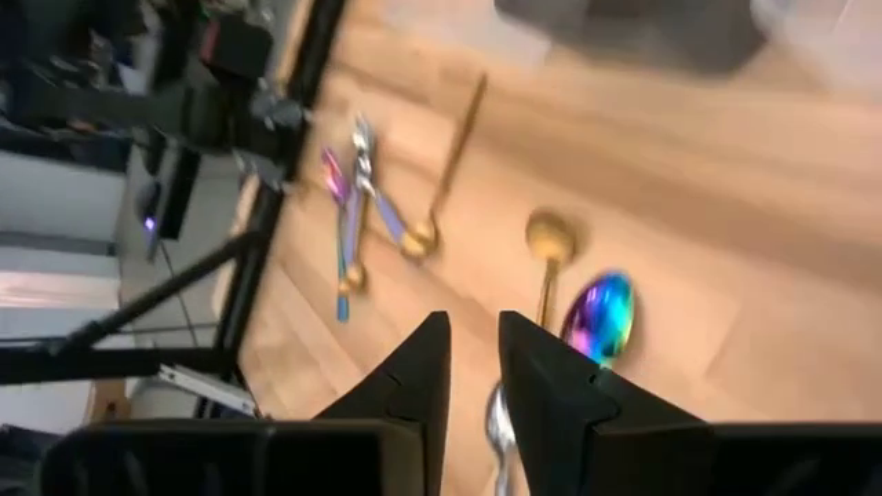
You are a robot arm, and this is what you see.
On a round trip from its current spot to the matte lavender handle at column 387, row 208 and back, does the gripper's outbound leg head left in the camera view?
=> Yes
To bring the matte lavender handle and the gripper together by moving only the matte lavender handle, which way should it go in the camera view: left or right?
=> Right
